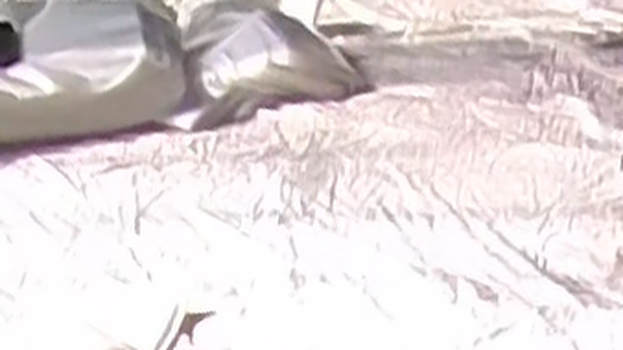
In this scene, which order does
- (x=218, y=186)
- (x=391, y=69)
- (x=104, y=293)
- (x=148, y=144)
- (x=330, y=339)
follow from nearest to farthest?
1. (x=330, y=339)
2. (x=104, y=293)
3. (x=218, y=186)
4. (x=148, y=144)
5. (x=391, y=69)

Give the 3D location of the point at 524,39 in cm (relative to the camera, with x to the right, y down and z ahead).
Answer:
(19.1, -12.2, 112.5)

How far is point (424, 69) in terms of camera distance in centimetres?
105.4

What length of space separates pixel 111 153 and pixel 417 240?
28.3 centimetres

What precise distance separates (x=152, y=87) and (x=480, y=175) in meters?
0.29

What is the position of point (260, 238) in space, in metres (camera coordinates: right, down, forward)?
(-0.033, 0.041, 0.788)

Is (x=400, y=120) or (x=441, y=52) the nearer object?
(x=400, y=120)

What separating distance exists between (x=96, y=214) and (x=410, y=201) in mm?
216

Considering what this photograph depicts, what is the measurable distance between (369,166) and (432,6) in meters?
0.39

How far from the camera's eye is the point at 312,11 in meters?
1.18

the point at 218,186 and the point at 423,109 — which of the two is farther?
the point at 423,109

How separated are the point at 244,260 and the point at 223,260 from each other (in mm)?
13

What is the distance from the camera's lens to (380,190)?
841 millimetres

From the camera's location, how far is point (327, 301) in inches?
27.84

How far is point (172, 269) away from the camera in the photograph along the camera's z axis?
0.76 meters

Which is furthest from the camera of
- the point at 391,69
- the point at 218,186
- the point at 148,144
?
the point at 391,69

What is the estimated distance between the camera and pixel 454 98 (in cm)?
98.3

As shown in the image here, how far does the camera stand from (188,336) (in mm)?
690

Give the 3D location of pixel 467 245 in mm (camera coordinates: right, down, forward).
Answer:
(96, 44, 765)

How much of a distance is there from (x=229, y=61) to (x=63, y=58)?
139 millimetres

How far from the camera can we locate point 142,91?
0.99 m

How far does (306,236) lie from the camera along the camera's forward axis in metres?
0.79
